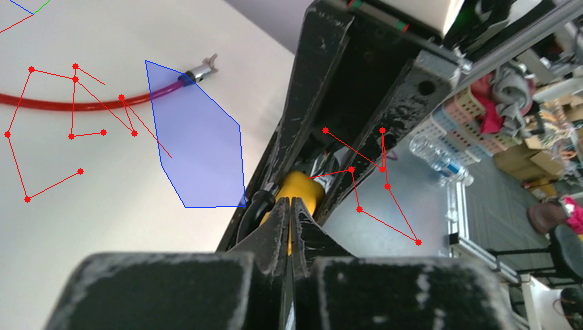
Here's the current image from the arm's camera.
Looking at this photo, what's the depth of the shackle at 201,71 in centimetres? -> 52.3
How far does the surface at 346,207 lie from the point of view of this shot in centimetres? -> 59.8
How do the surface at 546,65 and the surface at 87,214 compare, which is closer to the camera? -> surface at 87,214
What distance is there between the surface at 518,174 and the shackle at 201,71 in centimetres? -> 385.4
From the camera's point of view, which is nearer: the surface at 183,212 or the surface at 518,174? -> surface at 183,212
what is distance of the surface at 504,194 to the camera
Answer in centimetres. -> 300.0
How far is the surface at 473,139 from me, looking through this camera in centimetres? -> 77.5
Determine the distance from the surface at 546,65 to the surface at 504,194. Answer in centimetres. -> 277.7
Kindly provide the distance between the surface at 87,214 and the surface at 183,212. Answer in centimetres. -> 11.5
